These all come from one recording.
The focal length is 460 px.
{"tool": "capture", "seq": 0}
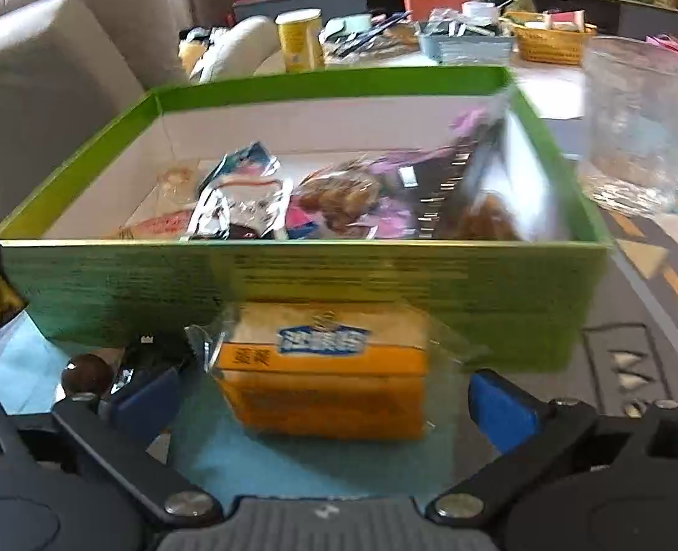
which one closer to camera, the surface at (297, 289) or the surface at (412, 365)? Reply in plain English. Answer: In the depth comparison of the surface at (297, 289) and the surface at (412, 365), the closer one is the surface at (412, 365).
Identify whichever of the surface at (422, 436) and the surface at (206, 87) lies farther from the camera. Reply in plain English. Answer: Seen from the camera, of the surface at (422, 436) and the surface at (206, 87) the further one is the surface at (206, 87).
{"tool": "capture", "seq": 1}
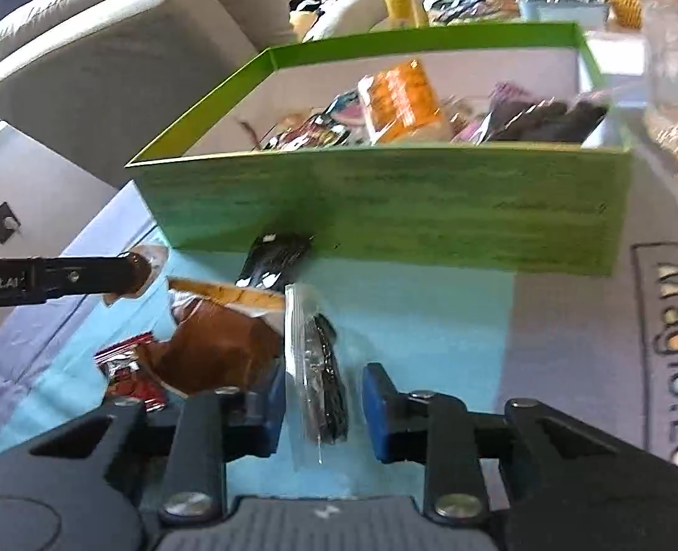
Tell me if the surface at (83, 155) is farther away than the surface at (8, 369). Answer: yes
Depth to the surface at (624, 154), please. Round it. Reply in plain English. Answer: The depth of the surface at (624, 154) is 15 centimeters.
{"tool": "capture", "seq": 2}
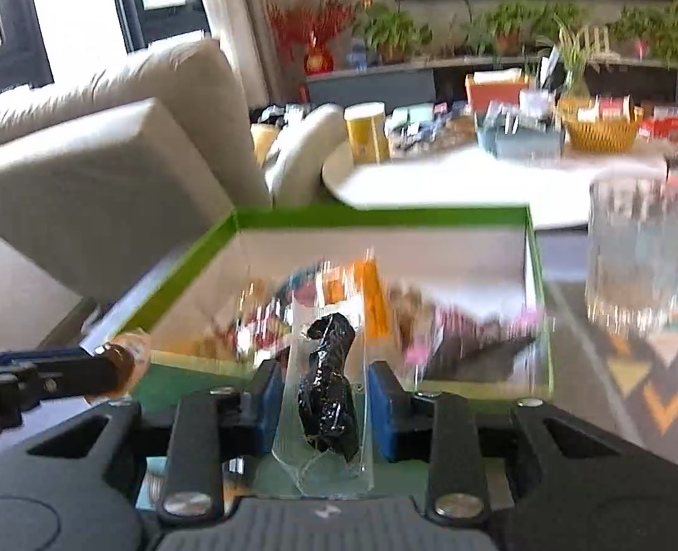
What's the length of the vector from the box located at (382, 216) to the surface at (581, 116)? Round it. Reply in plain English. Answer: The real-world distance between the box located at (382, 216) and the surface at (581, 116) is approximately 69 centimeters.
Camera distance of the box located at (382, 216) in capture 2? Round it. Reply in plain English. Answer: The image puts the box located at (382, 216) in capture 2 at a depth of 40 centimeters.
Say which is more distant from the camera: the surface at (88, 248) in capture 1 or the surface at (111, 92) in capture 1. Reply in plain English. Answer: Depth comparison of the surface at (88, 248) in capture 1 and the surface at (111, 92) in capture 1: the farther is the surface at (111, 92) in capture 1.
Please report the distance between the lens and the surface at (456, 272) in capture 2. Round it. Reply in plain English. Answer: The distance from the camera to the surface at (456, 272) in capture 2 is 40 centimeters.
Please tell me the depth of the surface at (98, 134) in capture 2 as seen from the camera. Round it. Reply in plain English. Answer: Measured from the camera, the surface at (98, 134) in capture 2 is 53 centimeters away.
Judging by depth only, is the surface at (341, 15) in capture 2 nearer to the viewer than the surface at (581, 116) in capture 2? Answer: no
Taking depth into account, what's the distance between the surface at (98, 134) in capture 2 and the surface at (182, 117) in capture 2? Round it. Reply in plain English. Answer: The surface at (98, 134) in capture 2 and the surface at (182, 117) in capture 2 are 13 centimeters apart.
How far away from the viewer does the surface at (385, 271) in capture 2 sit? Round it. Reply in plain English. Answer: The image puts the surface at (385, 271) in capture 2 at a depth of 42 centimeters.
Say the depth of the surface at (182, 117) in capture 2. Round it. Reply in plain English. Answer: As far as I can tell, the surface at (182, 117) in capture 2 is 60 centimeters from the camera.
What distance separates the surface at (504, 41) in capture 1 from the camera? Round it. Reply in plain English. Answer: In camera coordinates, the surface at (504, 41) in capture 1 has a depth of 32 centimeters.
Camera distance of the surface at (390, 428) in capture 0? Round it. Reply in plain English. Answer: From the lens, the surface at (390, 428) in capture 0 is about 16 centimeters away.
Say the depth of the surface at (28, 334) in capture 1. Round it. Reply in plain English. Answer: As far as I can tell, the surface at (28, 334) in capture 1 is 28 centimeters from the camera.
